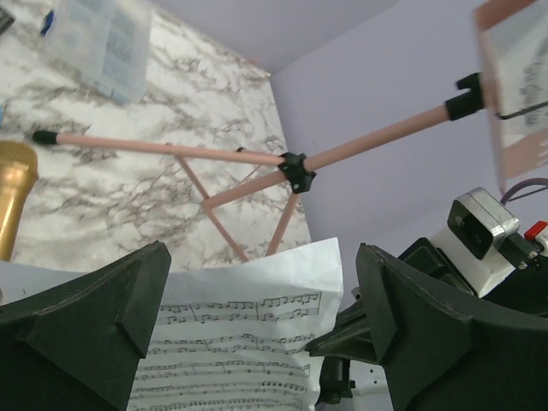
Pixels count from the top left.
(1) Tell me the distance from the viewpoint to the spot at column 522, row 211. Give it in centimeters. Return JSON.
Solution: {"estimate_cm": 71.3}
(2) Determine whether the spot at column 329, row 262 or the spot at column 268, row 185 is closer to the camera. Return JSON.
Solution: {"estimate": "spot at column 329, row 262"}
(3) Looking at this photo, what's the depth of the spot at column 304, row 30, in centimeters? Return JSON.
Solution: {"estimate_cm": 87.6}
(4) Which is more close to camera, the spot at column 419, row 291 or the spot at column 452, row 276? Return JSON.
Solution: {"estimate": "spot at column 419, row 291"}
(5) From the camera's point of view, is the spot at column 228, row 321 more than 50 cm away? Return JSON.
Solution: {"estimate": false}
